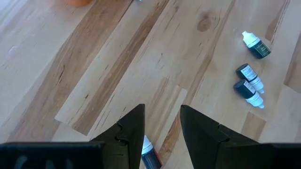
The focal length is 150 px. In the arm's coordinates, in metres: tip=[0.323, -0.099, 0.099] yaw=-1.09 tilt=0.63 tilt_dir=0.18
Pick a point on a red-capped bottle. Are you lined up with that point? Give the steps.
Red-capped bottle: at (148, 153)
Spot straight below the gripper: (144, 118)
Error right in the image ≈ 0.002 m
Error up in the image ≈ -0.042 m
Image right, in the arm's axes = (cos(yaw), sin(yaw)) = (cos(-1.09), sin(-1.09)) = (0.462, -0.887)
Image up, in the arm's axes = (-sin(yaw), cos(yaw)) = (0.887, 0.462)
Move = error right × image right + error up × image up = 0.002 × (0.462, -0.887) + (-0.042) × (0.887, 0.462) = (-0.036, -0.021) m
New position = tip + move = (0.323, -0.099) + (-0.036, -0.021) = (0.287, -0.120) m
Distance to move = √((-0.036)² + (-0.021)²) = 0.042 m
Lined up (within 0.02 m)? 0.042 ≥ 0.02, so no
